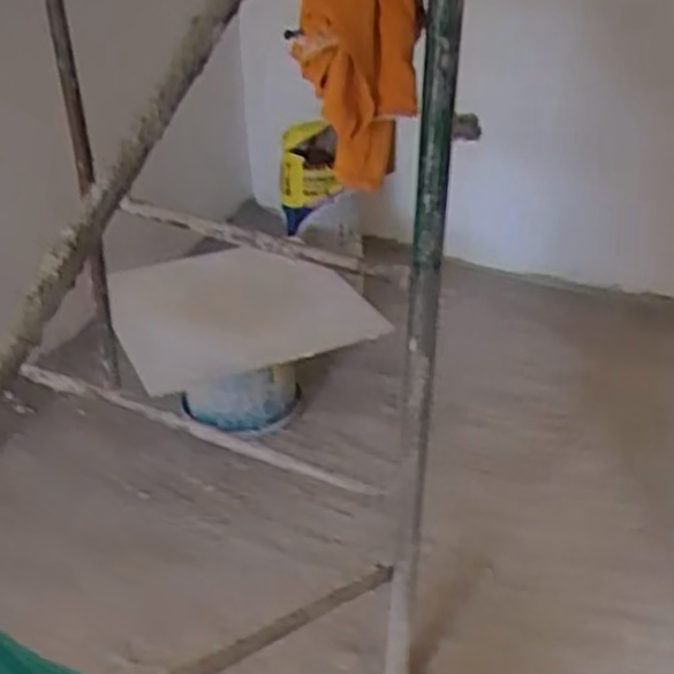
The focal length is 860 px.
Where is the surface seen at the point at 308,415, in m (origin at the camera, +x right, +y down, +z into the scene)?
(-0.083, 0.228, 2.493)

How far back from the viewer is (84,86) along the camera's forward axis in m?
1.42

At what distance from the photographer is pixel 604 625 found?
5.863 feet

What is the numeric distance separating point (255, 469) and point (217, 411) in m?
0.27

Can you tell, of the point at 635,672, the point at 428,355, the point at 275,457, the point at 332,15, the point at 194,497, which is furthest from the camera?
the point at 194,497

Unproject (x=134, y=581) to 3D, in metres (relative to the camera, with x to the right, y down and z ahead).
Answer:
(-0.484, 0.585, 2.055)

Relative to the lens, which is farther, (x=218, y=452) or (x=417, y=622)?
(x=218, y=452)

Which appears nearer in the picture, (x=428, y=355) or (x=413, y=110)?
(x=413, y=110)

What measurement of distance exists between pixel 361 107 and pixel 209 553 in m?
1.32

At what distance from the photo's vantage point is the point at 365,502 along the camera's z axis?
1.99 meters

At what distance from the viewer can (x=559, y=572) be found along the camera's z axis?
1.91 metres

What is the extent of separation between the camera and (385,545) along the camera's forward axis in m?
1.98

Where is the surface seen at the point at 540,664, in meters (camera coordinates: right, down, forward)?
(0.411, 0.659, 1.690)

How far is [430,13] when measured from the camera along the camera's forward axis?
1032 mm

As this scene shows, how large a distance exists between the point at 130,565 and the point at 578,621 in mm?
1062

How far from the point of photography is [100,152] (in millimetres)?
1470

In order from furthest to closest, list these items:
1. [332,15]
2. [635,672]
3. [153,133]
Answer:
[635,672] → [332,15] → [153,133]

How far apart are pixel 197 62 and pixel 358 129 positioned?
408 millimetres

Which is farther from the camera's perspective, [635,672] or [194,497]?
[194,497]

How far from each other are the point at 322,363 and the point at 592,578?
0.92 m

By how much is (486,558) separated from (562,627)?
238 millimetres

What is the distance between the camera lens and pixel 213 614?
193.9 cm

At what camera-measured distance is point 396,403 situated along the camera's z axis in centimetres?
242.3
